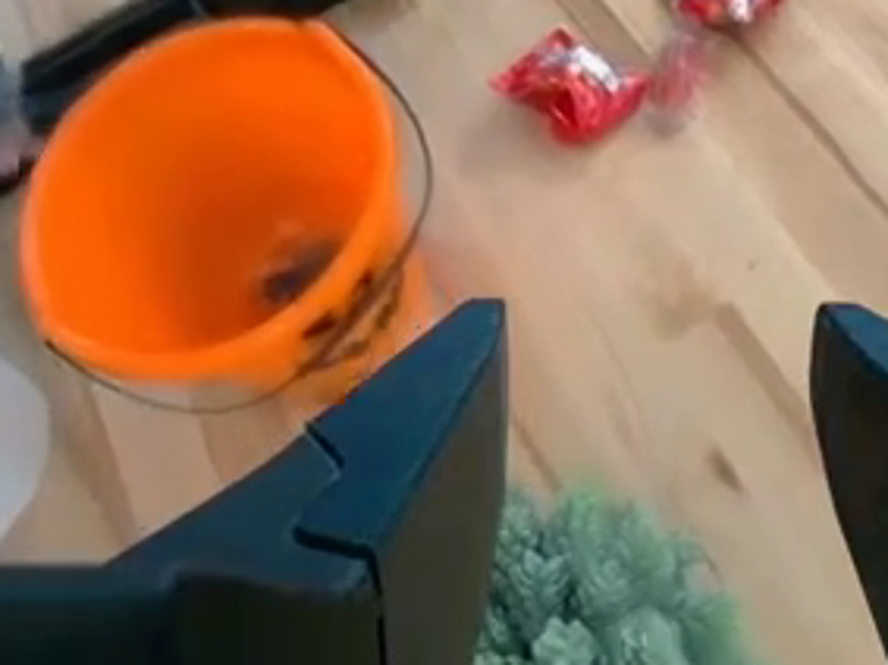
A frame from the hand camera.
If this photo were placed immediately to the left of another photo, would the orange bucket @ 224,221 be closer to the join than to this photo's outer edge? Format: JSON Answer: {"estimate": "no"}
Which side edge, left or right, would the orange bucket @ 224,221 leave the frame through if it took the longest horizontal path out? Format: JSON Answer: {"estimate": "right"}
